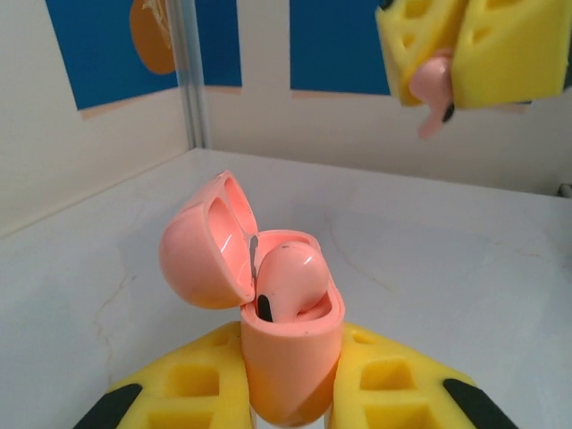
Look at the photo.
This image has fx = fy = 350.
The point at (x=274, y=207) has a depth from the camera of 52.4 cm.
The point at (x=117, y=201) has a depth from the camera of 55.6 cm.
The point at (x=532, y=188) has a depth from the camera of 60.4 cm.
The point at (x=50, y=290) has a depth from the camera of 36.5 cm.
